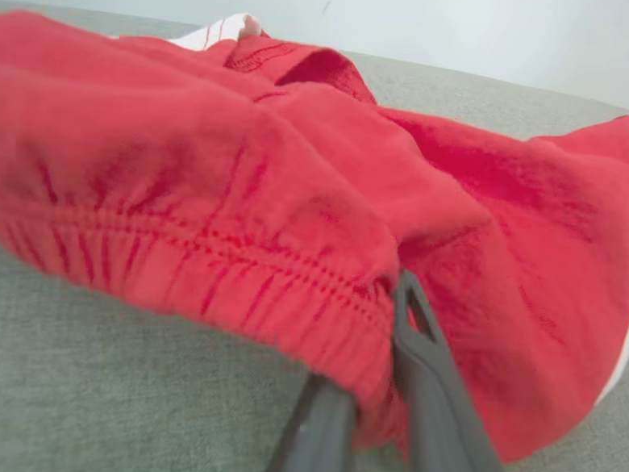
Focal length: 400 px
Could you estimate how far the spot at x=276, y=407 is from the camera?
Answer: 118 mm
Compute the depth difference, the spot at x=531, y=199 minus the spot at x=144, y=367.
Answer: 32 mm
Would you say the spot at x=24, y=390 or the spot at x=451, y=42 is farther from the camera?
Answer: The spot at x=451, y=42
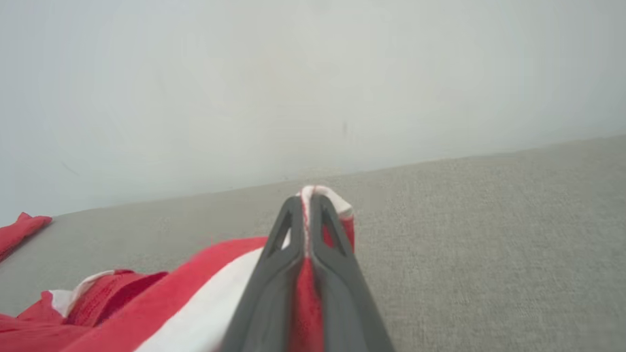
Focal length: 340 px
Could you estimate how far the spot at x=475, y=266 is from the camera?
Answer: 211 mm
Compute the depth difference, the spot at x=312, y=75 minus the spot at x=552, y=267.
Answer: 302 mm
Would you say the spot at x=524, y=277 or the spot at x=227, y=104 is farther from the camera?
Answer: The spot at x=227, y=104
